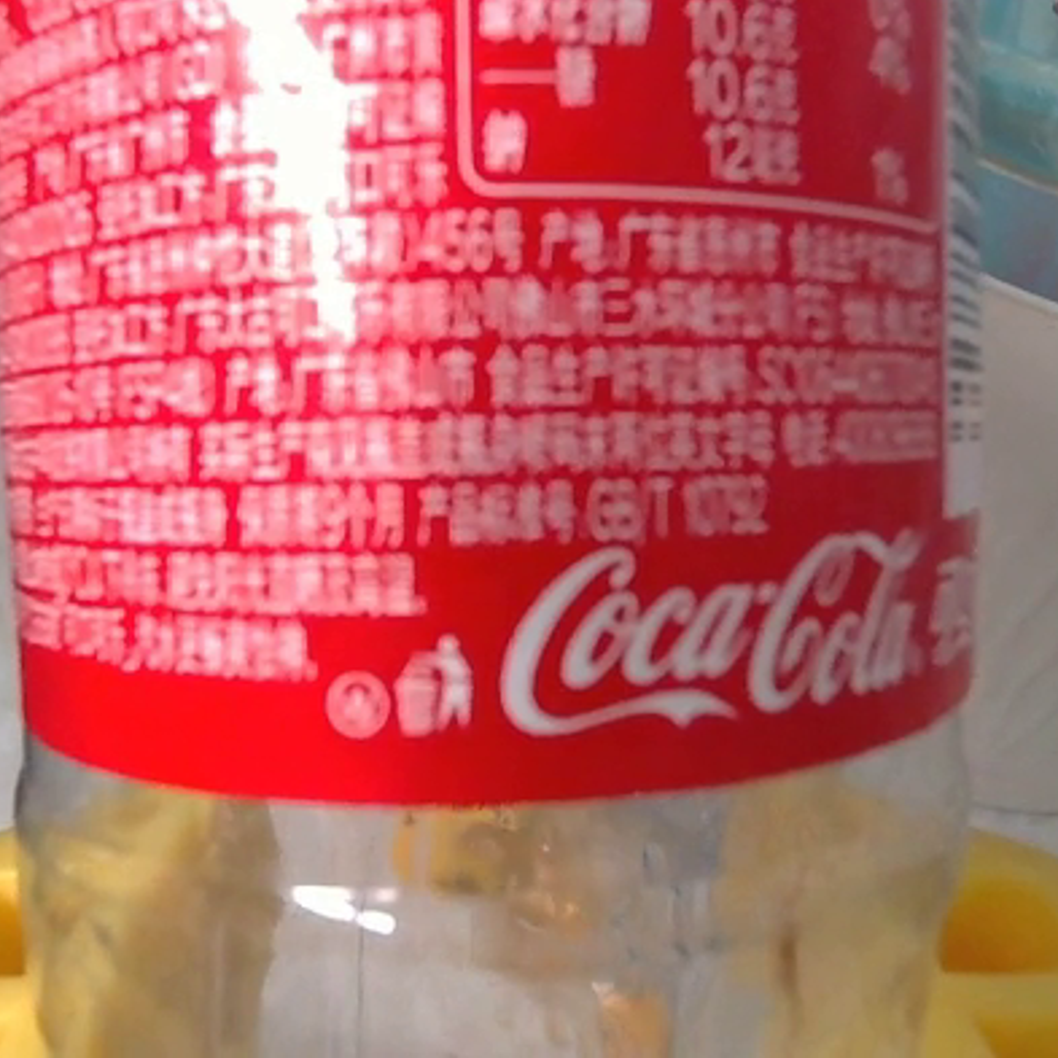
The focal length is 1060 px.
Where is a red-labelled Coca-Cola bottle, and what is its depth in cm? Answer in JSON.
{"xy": [480, 208], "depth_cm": 6.1}
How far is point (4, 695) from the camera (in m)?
0.457
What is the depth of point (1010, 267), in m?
0.252
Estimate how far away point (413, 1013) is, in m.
0.066
